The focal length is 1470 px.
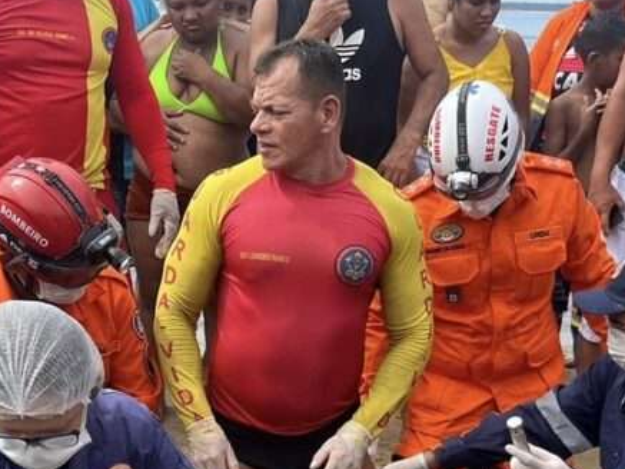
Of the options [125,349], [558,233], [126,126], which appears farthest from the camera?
[126,126]

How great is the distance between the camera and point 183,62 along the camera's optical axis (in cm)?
558

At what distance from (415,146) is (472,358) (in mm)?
1111

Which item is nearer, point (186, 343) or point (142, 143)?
point (186, 343)

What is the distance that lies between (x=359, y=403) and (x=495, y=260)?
0.63m

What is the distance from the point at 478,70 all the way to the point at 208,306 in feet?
7.29

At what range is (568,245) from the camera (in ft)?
14.6

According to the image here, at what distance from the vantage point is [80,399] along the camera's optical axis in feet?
9.12

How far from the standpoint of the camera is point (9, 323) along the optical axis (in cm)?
274

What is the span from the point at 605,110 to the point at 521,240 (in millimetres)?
1549

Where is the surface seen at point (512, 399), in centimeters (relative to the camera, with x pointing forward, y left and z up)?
(441, -59, -49)

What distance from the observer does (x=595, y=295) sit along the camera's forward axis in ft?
12.4

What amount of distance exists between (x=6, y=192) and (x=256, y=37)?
2.22 meters

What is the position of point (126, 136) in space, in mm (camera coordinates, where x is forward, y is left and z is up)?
(5866, 745, 393)

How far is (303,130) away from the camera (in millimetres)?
3815

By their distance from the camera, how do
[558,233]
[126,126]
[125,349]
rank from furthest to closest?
[126,126] → [558,233] → [125,349]

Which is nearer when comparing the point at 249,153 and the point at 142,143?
the point at 142,143

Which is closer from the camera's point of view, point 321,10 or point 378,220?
point 378,220

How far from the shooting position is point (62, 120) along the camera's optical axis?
4.87 meters

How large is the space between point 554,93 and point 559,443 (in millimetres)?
3062

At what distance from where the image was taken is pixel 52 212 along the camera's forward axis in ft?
11.0

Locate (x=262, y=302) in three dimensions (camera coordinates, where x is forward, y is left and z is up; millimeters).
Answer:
(3909, 133, -180)

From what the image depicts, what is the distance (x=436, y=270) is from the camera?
4.41 metres
